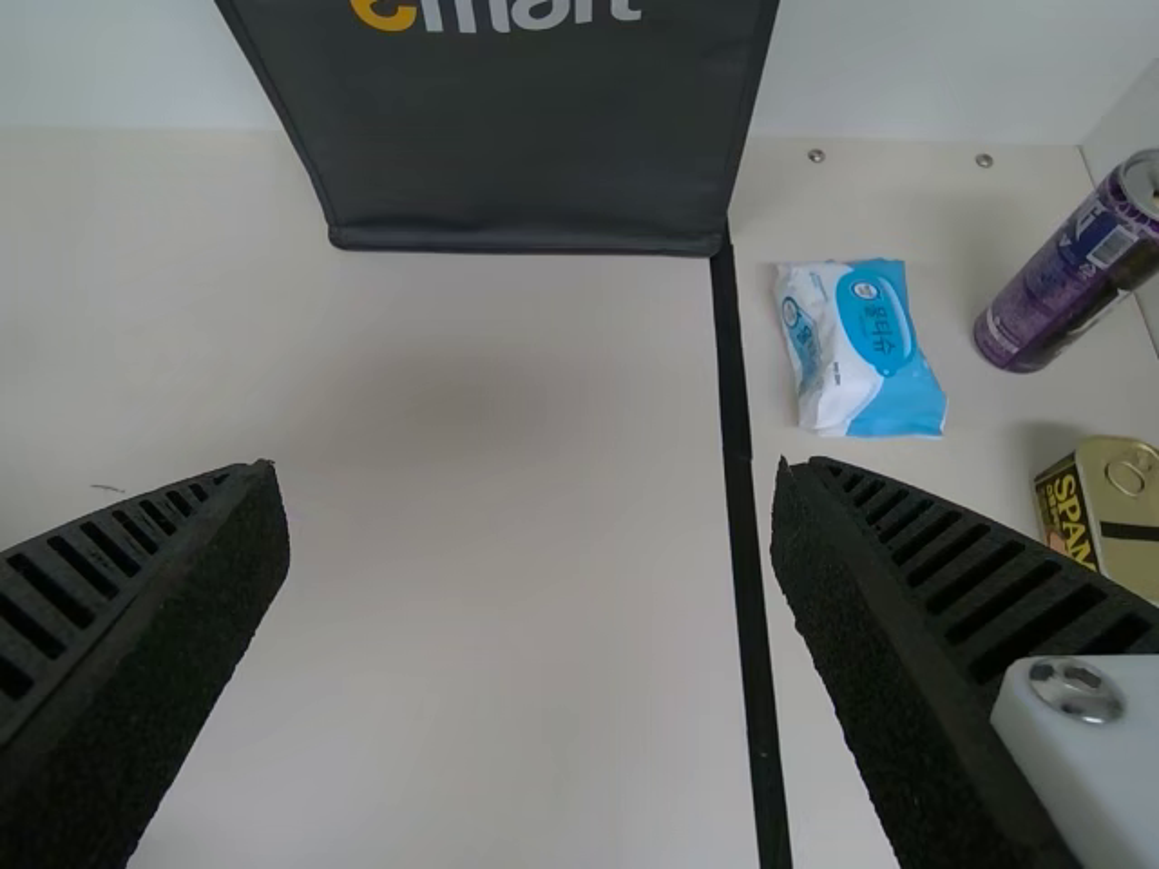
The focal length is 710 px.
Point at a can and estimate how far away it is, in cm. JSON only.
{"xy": [1100, 254], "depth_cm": 39.8}
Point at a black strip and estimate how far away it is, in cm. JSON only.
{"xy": [770, 806], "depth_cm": 38.3}
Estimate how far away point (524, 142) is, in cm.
44.9
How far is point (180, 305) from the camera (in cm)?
51.3
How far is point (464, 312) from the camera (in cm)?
51.3
